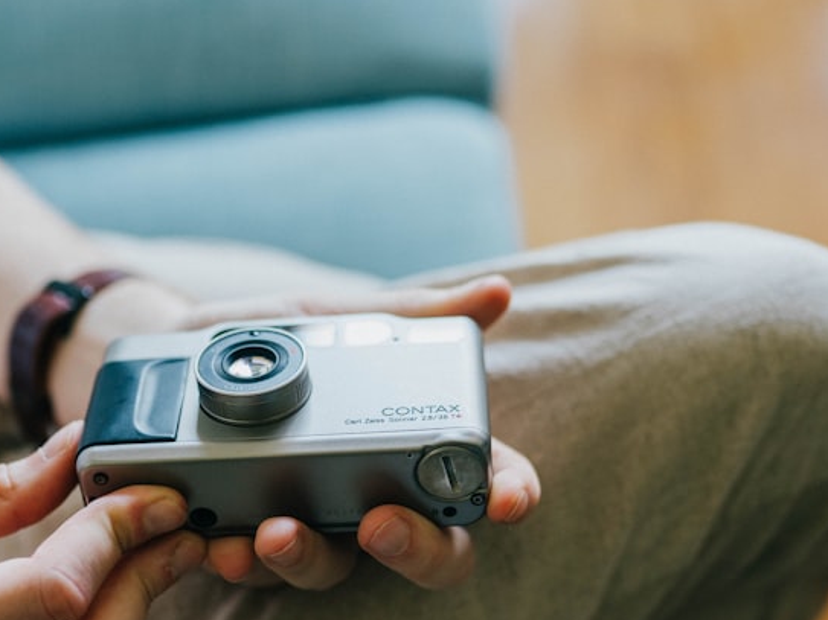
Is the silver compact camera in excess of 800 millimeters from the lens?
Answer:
no
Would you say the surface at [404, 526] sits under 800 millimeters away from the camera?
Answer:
yes
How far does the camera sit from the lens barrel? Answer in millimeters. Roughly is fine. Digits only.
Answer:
456
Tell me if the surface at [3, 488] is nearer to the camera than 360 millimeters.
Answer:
no
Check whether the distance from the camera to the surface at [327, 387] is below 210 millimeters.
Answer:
no
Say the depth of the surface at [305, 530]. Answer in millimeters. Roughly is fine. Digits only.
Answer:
461
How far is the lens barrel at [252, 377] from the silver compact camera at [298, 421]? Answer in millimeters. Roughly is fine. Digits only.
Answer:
16
